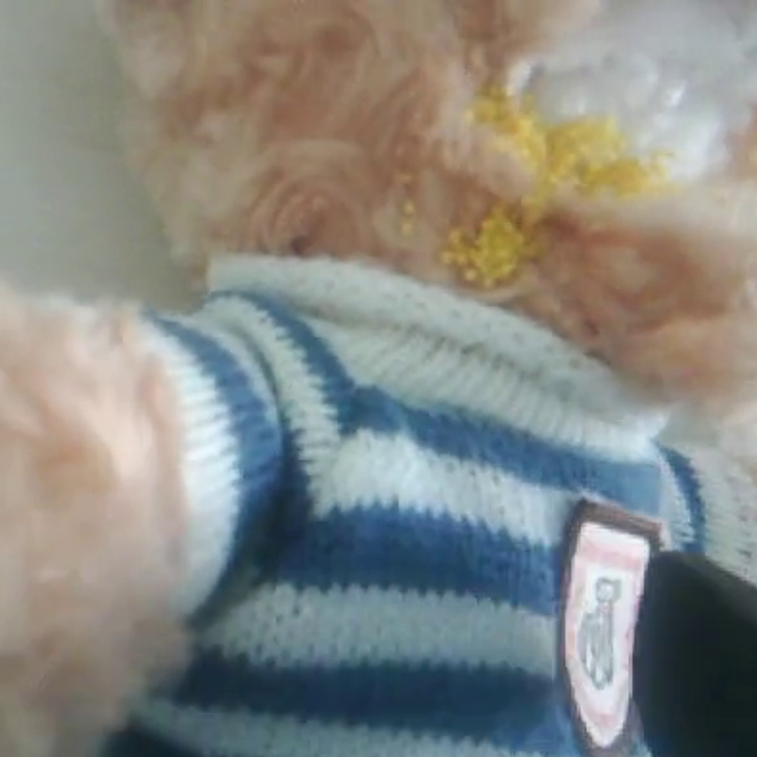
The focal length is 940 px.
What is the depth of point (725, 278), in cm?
12.9
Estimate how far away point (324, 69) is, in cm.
13.8
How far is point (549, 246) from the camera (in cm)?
13.3
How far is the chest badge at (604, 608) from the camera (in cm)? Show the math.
True size ≈ 3.4 cm
Edges: (585, 750), (618, 507)
Size in pixels = √((618 - 585)² + (750 - 507)²) = 245 px
Distance from the camera = focal length × true size / size in pixels = 940 × 3.4 / 245 = 13.0 cm
